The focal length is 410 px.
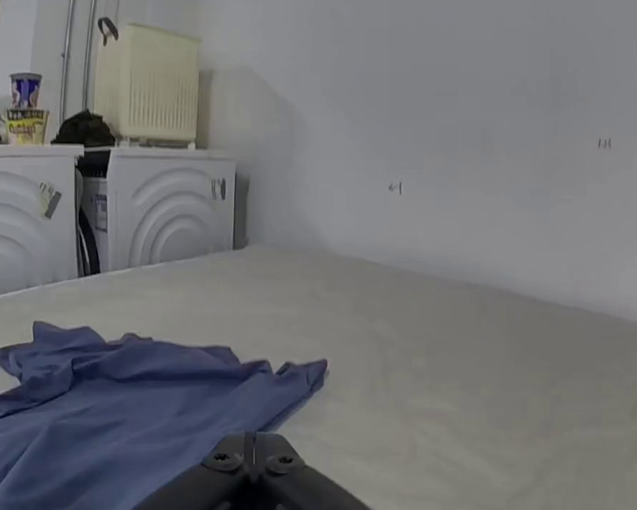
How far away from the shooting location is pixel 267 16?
148.1 cm

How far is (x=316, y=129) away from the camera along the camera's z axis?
1.447 metres

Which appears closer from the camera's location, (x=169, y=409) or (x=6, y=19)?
(x=169, y=409)

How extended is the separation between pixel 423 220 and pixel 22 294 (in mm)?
1131

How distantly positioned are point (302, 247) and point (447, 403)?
1.099 metres

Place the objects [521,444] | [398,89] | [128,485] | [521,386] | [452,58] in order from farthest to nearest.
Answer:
[398,89] > [452,58] > [521,386] > [521,444] > [128,485]

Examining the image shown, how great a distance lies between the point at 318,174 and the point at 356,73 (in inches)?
15.17

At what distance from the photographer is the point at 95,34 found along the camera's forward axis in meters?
1.650

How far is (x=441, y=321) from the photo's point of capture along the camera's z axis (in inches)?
31.10

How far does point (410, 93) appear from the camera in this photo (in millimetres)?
1242

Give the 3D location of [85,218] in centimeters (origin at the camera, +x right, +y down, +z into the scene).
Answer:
(-69.6, -11.4, 108.4)

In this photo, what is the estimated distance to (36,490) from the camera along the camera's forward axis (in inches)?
9.74

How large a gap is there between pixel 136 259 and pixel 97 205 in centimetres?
20.8

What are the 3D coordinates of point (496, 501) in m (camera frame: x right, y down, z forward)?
(0.177, 0.228, 0.321)

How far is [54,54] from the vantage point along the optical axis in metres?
1.504

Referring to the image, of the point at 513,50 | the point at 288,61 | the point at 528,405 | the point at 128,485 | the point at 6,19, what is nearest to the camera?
the point at 128,485

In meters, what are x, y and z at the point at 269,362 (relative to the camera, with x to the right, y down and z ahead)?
(-0.063, 0.144, 0.531)

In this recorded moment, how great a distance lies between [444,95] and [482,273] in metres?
0.551

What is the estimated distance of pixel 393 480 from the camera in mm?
351

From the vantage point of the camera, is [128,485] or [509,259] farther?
[509,259]

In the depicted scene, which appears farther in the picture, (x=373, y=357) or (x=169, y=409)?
(x=373, y=357)

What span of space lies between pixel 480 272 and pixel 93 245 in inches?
46.13

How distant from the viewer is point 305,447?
1.285 feet
